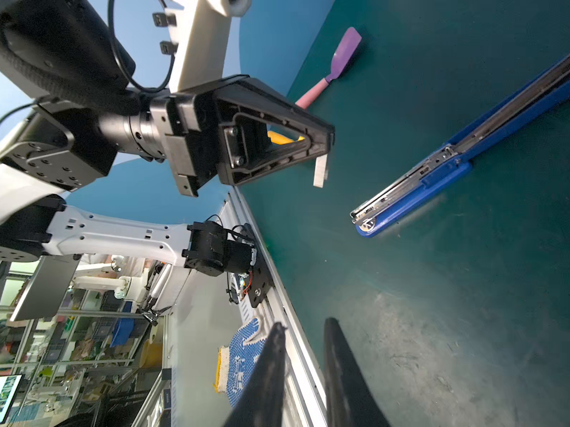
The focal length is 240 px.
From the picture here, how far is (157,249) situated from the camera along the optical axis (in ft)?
1.376

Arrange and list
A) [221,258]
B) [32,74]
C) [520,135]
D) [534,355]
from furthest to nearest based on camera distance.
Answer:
[221,258] → [520,135] → [534,355] → [32,74]

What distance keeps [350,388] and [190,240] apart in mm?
428

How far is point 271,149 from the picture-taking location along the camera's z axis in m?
0.180

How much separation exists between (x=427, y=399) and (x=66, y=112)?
38.5 cm

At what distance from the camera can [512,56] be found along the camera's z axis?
9.16 inches

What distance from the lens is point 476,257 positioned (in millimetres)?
222

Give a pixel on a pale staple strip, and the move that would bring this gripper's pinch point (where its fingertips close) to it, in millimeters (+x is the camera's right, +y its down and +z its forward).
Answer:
(320, 171), offset (21, -73, 75)

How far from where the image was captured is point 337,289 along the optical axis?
34.7cm

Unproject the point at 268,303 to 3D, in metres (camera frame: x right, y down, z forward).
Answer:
(-0.030, 0.160, 0.480)

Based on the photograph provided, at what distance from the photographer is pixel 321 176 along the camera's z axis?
17.4 cm

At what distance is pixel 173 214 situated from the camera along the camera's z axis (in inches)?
30.70

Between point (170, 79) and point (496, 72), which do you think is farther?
point (496, 72)

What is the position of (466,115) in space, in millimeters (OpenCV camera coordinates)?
(211, -107, 258)

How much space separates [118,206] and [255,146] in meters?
0.698

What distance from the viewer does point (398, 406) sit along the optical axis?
249mm

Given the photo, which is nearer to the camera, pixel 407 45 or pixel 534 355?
pixel 534 355

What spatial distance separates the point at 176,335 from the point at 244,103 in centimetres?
86.0
